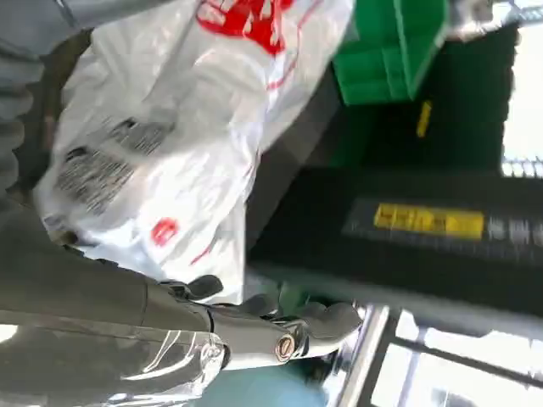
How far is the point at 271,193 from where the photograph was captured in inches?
16.38

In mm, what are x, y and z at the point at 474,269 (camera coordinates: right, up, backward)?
(148, -48, -268)

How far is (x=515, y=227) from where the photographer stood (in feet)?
0.907

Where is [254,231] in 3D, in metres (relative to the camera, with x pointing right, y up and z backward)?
(-0.019, -0.030, -0.393)

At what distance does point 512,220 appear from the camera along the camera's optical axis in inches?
11.07

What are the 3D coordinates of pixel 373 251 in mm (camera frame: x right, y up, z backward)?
(88, -41, -318)

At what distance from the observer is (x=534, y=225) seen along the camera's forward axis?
0.271m

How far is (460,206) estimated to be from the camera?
309 mm

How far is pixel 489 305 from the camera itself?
0.814 feet

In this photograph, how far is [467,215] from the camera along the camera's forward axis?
0.300m

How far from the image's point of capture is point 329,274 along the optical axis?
0.322 m

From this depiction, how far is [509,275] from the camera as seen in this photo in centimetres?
25.5
